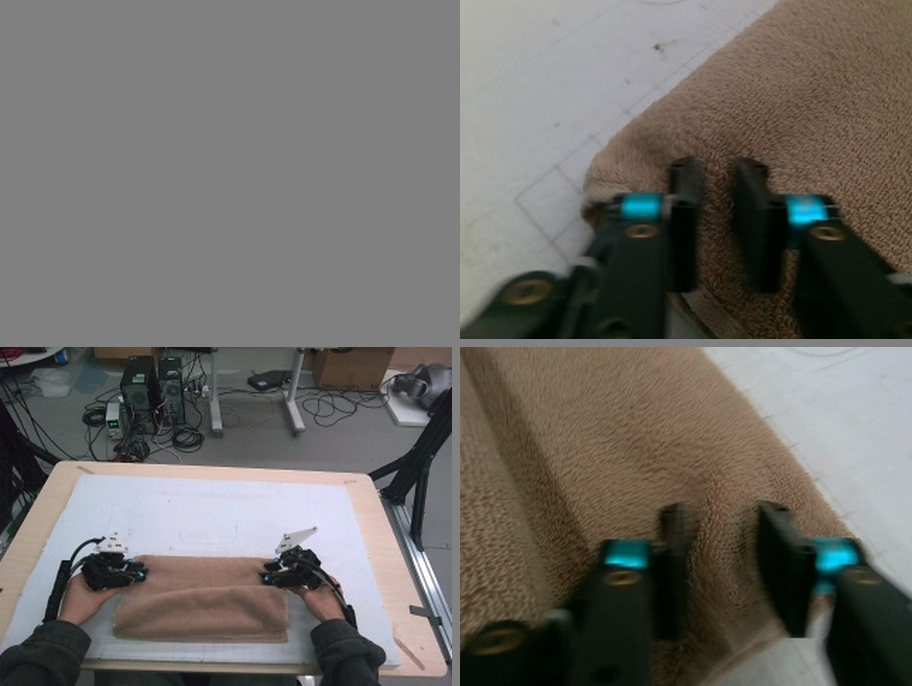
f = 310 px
The mat at pixel (733,459) sits 13.4cm from the camera.
The range from the camera to the towel at pixel (566,438) is 13.9cm.
In this image, the depth of pixel (817,548) is roughly 7.7cm.
The depth of pixel (610,456) is 13.8cm.
Measured from the camera, pixel (522,429) is 14.0cm away.
Measured from the camera, pixel (682,382) is 16.2cm away.
